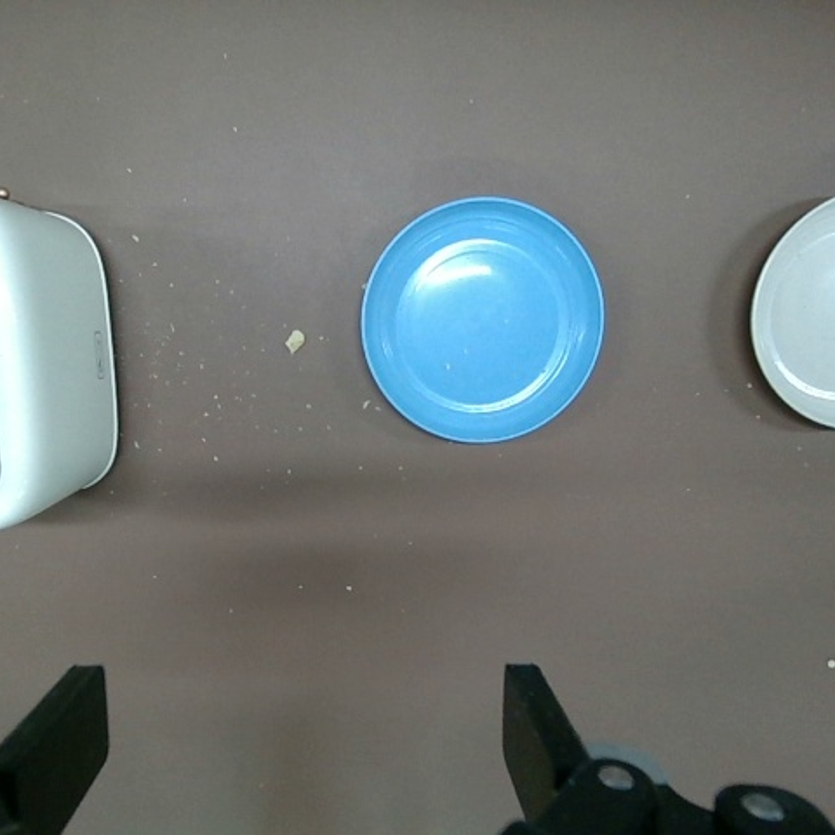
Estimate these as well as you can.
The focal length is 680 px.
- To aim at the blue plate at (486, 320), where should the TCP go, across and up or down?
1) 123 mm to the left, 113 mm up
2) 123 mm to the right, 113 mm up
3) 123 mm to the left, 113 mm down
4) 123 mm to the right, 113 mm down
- 2) 123 mm to the right, 113 mm up
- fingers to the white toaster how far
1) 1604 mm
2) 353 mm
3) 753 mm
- 2) 353 mm
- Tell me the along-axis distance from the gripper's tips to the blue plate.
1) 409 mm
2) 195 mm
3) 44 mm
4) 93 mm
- 1) 409 mm
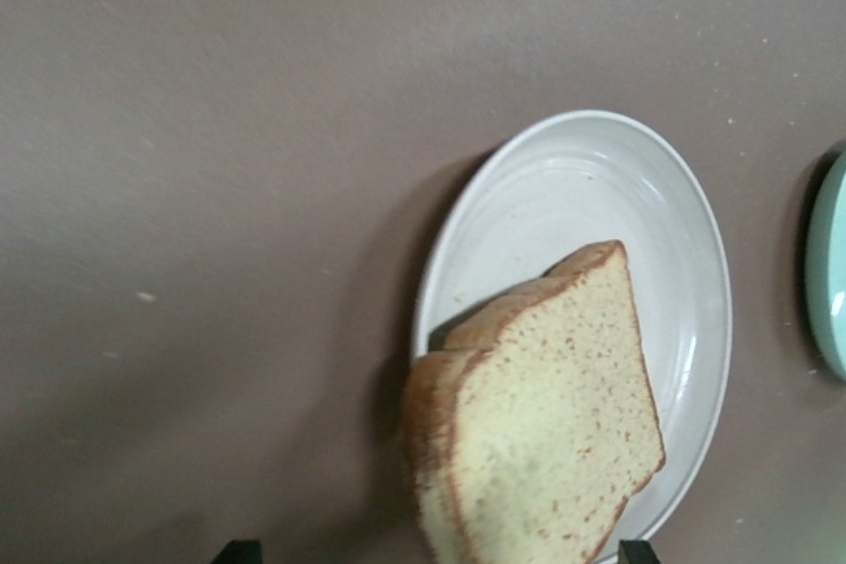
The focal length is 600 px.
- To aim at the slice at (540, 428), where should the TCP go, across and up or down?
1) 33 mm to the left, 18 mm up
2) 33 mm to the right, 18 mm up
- 2) 33 mm to the right, 18 mm up
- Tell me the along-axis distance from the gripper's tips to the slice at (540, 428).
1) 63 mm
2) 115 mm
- 1) 63 mm
